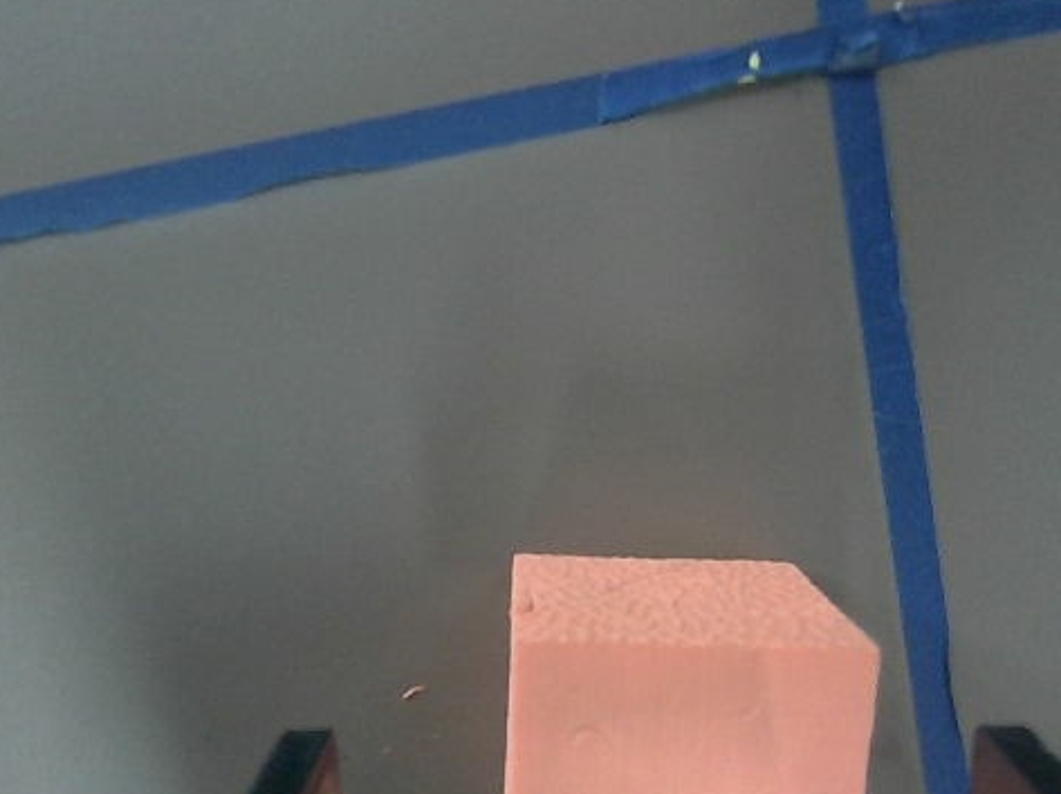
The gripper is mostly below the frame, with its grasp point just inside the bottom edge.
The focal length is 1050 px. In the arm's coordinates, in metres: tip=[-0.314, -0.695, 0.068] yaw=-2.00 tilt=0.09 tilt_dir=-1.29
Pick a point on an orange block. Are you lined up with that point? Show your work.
Orange block: pixel (685, 772)
Spot straight below the gripper: (648, 742)
Error right in the picture ≈ 0.006 m
Error up in the picture ≈ -0.005 m
Picture right, in the arm's axes = (cos(yaw), sin(yaw)) = (cos(-2.00), sin(-2.00)) = (-0.416, -0.909)
Picture up, in the arm's axes = (-sin(yaw), cos(yaw)) = (0.909, -0.416)
Move = error right × picture right + error up × picture up = 0.006 × (-0.416, -0.909) + (-0.005) × (0.909, -0.416) = (-0.007, -0.003) m
Goal = tip + move = (-0.314, -0.695) + (-0.007, -0.003) = (-0.321, -0.698) m
Distance to move = √((-0.007)² + (-0.003)²) = 0.008 m
Lined up (within 0.02 m)? 0.008 < 0.02, so yes
